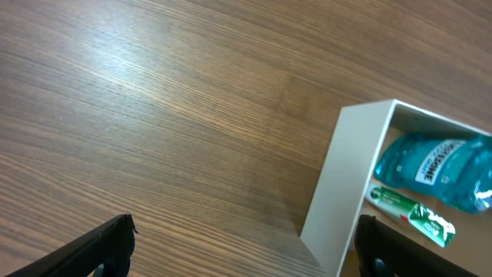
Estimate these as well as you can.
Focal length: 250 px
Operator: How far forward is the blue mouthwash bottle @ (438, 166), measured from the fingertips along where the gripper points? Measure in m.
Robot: Estimated 0.140 m.
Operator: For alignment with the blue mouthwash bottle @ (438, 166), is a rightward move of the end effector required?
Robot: Yes
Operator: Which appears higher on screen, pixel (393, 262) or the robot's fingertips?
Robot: The robot's fingertips are higher in the photo.
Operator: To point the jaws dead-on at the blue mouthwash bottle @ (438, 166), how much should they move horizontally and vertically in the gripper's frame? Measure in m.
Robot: Go 0.194 m right and 0.062 m down.
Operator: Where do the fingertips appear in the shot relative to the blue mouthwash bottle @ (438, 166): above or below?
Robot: The fingertips appear below the blue mouthwash bottle @ (438, 166) in the shot.
